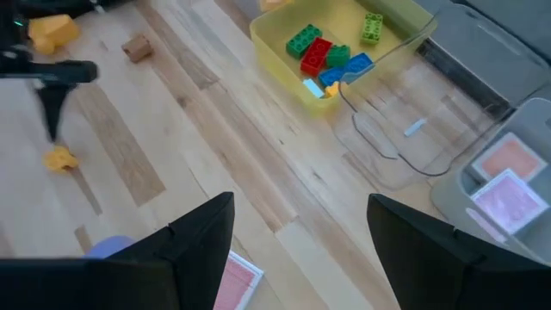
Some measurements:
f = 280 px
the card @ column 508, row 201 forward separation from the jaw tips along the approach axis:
9.0 in
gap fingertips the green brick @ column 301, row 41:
17.3 in
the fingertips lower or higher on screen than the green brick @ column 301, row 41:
lower
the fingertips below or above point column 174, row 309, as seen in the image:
above
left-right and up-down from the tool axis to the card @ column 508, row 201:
11.7 in to the right, then 5.1 in down
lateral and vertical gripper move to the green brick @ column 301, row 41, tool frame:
1.3 in to the right, then 2.8 in up
